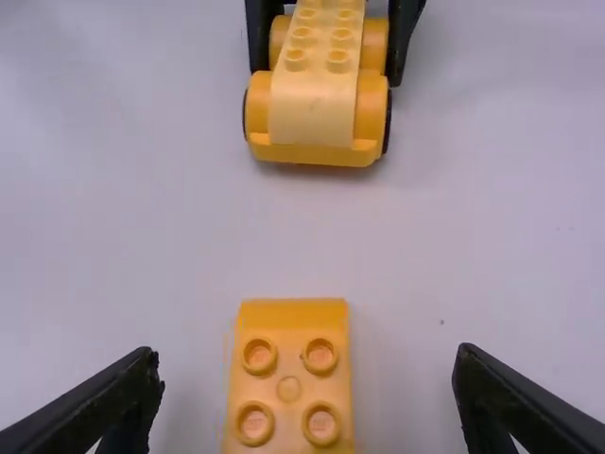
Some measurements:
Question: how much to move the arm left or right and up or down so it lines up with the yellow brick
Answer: Left: 0.4 centimeters, then down: 0.3 centimeters.

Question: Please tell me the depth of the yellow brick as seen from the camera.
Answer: 9.2 centimeters.

